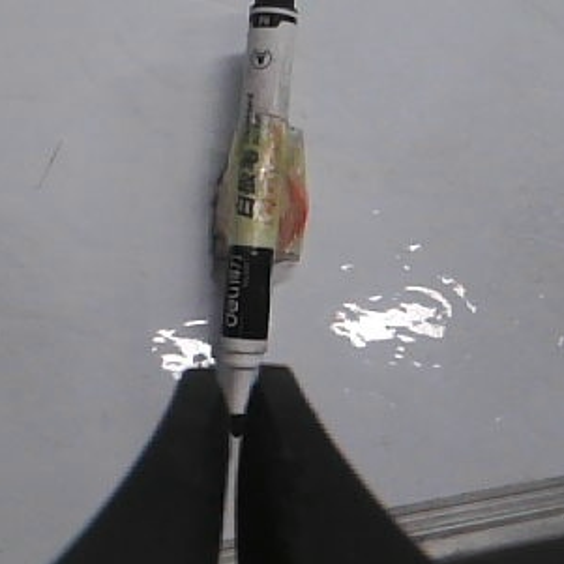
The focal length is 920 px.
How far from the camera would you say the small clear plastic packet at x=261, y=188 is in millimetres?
283 mm

